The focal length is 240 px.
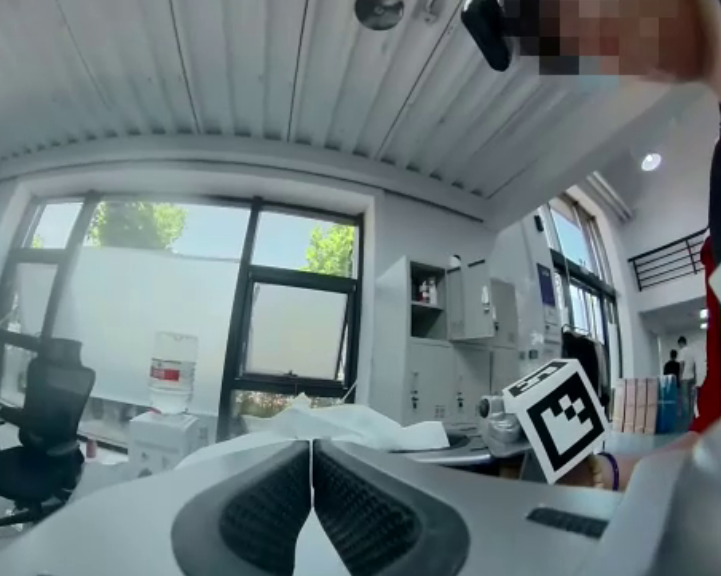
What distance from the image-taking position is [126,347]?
138.8 cm

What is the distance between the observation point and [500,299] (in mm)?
1676

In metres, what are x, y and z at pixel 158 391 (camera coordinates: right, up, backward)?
(-1.050, -0.527, -0.917)

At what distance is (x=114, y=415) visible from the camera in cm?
118.5

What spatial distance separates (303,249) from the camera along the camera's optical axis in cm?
219.4

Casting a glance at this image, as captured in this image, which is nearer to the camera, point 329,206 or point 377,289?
point 377,289

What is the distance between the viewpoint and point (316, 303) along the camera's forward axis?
2098 millimetres

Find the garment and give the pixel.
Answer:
(343, 426)

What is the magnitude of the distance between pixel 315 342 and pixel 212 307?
36.44 inches

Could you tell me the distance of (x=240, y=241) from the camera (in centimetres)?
199.0

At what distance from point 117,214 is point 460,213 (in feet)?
11.479

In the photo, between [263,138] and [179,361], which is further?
[263,138]

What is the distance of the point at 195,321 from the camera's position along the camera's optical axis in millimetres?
1661

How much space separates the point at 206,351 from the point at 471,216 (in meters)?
2.862

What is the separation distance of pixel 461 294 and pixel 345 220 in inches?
55.04

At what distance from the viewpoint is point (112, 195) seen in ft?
5.412

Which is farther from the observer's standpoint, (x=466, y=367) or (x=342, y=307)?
(x=342, y=307)

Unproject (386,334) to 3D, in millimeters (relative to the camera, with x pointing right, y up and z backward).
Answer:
(173, -293, -1539)
